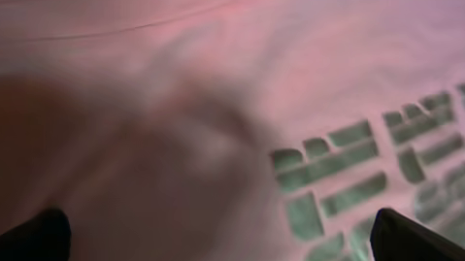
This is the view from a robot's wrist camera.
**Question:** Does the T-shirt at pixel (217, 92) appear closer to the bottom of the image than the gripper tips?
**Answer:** no

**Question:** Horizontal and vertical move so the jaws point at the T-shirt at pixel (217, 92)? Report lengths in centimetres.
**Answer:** right by 0.2, up by 2.2

